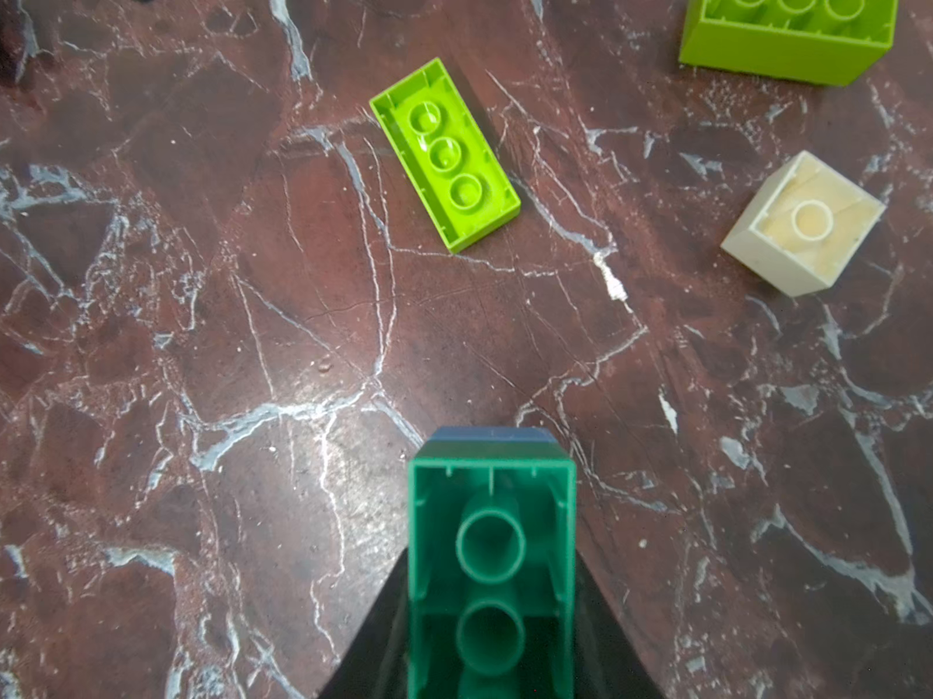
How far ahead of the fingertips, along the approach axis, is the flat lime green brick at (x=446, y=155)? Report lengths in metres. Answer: 0.108 m
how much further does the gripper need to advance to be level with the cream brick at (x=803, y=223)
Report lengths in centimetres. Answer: 7.4 cm
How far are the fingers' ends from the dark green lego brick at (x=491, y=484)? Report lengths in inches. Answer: 1.1 in
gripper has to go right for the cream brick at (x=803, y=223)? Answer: yes
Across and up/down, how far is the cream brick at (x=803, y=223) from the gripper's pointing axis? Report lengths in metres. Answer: 0.106 m right, then 0.062 m up
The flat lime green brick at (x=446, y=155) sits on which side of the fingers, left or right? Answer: left
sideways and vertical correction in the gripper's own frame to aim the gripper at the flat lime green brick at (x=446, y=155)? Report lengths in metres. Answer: 0.018 m left, then 0.080 m up
